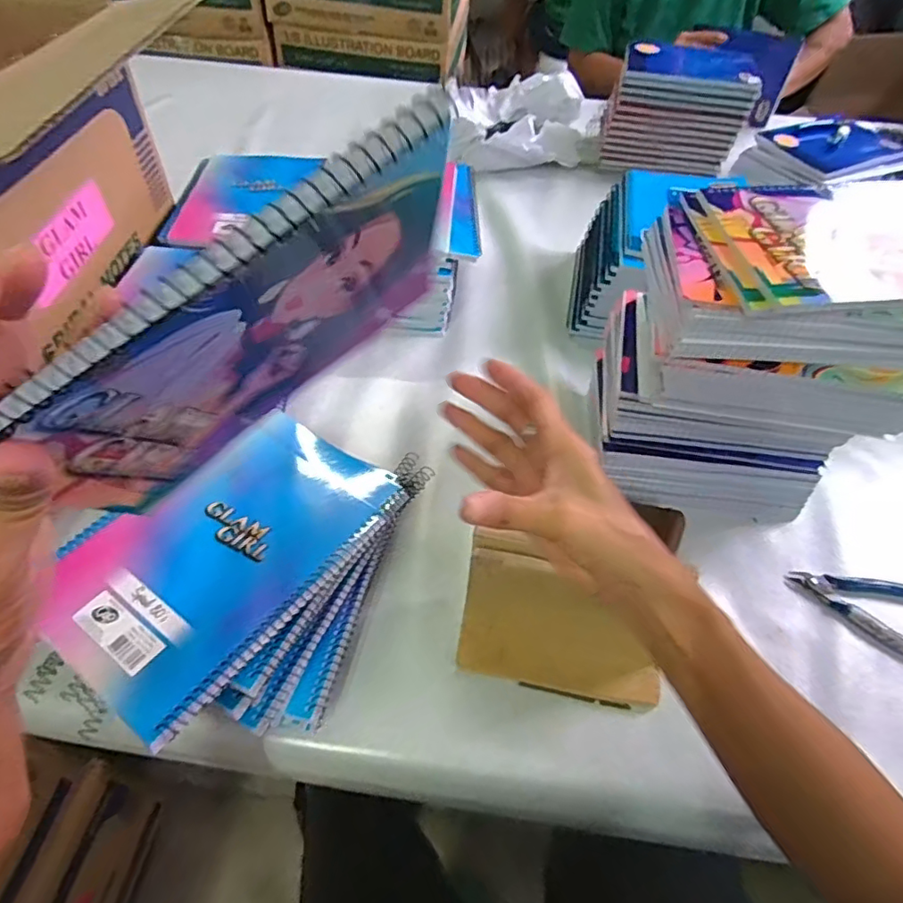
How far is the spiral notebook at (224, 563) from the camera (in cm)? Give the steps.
Edge pixels: (83, 680), (334, 446)
Real size: about 24.4 cm
Size in the image = sqrt((334 - 83)^2 + (680 - 446)^2) = 343 px
Focal length: about 570 px
Distance = focal length * real size / size in the image = 570 * 24.4 / 343 = 40.5 cm
